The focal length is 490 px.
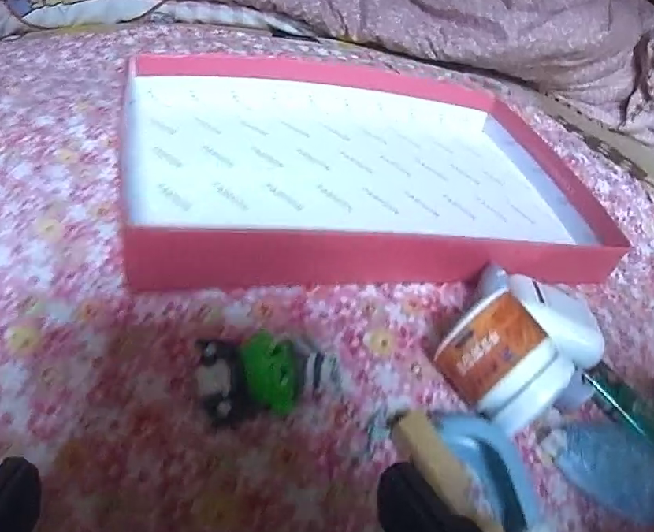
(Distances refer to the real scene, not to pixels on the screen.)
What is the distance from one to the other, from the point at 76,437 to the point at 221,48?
43.8 centimetres

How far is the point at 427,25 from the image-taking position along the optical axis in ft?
2.39

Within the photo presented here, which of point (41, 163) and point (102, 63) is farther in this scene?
point (102, 63)

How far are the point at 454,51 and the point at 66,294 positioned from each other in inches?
29.39

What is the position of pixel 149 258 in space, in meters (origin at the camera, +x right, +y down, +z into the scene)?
(-0.062, -0.003, 0.161)

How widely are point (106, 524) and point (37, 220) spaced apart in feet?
0.46

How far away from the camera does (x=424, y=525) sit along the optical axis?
0.08 meters

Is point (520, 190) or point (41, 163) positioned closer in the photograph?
point (41, 163)

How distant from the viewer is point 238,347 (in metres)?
0.16

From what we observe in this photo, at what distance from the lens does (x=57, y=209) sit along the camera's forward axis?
196 mm

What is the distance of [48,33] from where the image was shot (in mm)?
598

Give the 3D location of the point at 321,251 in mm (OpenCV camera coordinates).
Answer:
(-2, -6, 183)

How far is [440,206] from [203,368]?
0.567ft

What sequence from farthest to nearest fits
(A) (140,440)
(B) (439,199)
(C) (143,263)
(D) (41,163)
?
(B) (439,199)
(D) (41,163)
(C) (143,263)
(A) (140,440)

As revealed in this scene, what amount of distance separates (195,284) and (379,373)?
7.7 cm

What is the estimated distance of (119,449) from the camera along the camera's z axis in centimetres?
12.9

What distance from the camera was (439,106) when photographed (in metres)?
0.35

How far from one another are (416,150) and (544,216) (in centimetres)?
9.8

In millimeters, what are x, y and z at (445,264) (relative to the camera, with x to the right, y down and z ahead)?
(53, -2, 210)

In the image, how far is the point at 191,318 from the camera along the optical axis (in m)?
0.17

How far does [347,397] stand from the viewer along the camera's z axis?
0.543ft

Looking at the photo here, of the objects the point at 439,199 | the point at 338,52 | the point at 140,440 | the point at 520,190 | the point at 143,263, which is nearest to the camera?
the point at 140,440
